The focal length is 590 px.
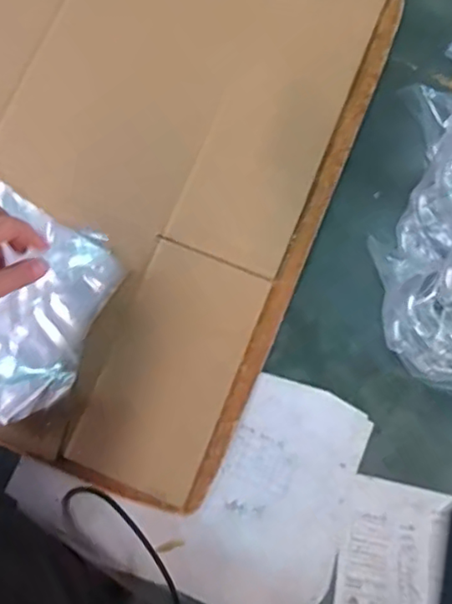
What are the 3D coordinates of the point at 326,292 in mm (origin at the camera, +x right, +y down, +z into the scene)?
(101, -10, 611)

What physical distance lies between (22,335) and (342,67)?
1.441ft

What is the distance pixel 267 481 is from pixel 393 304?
20.6cm

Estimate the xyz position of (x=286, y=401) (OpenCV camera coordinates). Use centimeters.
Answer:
(5.8, 9.6, 58.6)

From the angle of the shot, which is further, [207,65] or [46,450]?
[207,65]

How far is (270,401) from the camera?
0.59 m

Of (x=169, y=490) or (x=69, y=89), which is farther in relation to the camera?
(x=69, y=89)

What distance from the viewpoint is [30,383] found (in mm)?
550

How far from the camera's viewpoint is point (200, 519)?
0.56 meters

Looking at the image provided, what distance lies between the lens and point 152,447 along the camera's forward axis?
1.842 feet

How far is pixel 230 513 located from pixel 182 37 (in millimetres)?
504

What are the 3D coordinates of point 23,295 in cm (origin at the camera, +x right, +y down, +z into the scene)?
(-19.8, -0.6, 57.3)

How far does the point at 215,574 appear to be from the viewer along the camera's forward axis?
55.2 cm

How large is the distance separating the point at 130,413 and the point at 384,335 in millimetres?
259

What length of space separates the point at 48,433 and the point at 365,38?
529 mm

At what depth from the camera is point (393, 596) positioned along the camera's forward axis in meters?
0.55

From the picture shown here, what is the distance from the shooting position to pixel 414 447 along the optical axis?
22.73 inches

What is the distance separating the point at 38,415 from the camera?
55.2 cm

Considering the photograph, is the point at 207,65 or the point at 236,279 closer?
the point at 236,279

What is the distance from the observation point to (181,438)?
56.4 cm

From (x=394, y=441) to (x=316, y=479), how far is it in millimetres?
83
